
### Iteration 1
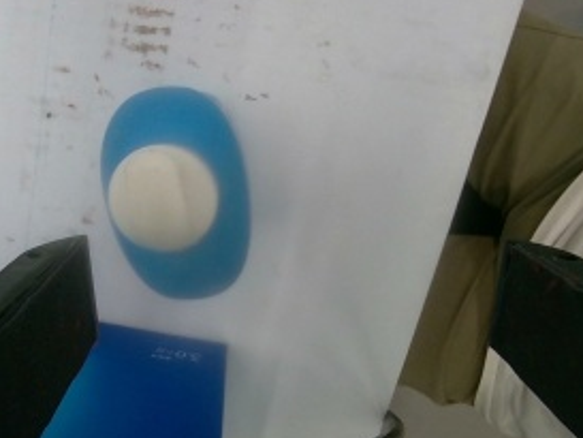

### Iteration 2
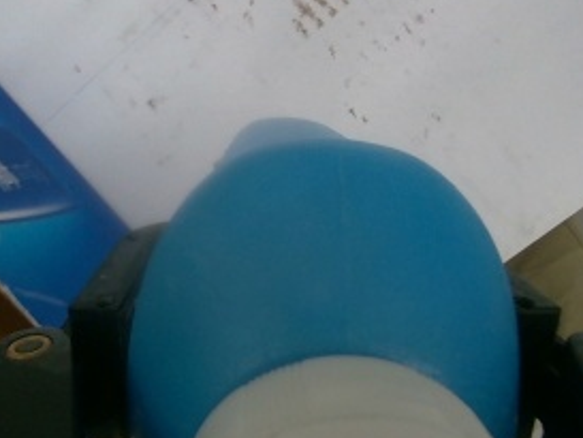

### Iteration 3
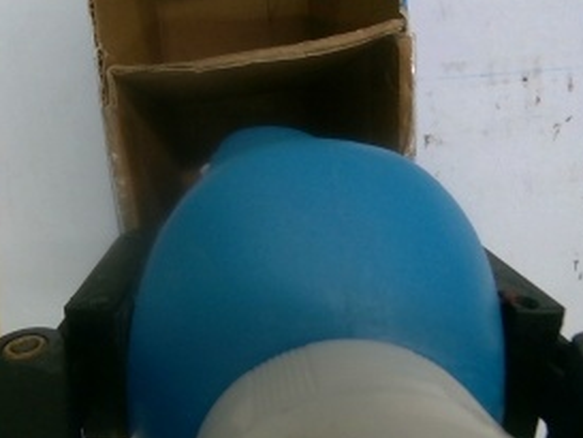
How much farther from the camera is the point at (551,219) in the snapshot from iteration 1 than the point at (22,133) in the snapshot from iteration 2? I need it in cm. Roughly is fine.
14

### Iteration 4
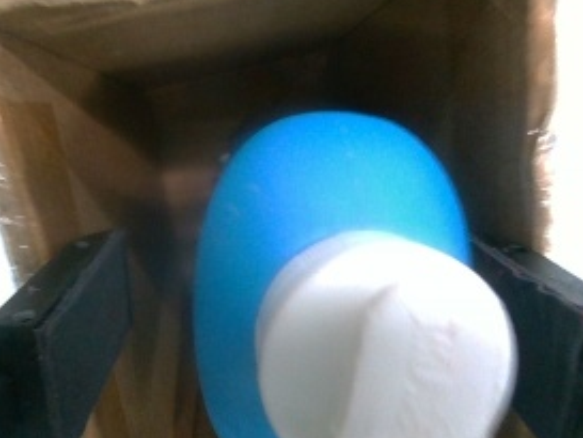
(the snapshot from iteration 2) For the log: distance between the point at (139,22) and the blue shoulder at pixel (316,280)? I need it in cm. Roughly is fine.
30
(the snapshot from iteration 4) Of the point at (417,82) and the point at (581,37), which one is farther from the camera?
point at (581,37)
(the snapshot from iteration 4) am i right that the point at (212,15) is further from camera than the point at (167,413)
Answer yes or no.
No
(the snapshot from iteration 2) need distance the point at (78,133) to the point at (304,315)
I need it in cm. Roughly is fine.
31
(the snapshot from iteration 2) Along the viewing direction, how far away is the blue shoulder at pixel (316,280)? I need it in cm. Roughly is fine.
7
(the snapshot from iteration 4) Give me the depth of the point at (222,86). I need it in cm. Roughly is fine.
23
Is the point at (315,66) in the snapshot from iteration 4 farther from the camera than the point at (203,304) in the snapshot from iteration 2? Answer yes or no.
Yes
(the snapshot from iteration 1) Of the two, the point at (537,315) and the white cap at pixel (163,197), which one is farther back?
white cap at pixel (163,197)
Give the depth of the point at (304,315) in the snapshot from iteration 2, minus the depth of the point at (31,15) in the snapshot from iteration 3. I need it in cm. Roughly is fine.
-23
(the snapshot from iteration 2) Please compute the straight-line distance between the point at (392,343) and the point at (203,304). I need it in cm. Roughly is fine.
3
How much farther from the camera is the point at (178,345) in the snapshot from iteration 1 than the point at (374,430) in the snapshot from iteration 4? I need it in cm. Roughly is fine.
26
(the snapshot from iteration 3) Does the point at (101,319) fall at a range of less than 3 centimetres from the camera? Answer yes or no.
No
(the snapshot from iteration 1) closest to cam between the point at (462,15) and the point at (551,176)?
point at (462,15)
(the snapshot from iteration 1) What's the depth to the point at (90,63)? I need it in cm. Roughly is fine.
29
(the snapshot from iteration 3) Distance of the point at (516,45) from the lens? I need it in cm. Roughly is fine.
32
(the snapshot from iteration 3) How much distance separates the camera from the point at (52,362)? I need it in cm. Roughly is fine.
6
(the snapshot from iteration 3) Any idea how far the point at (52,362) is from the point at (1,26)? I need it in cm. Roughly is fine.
32
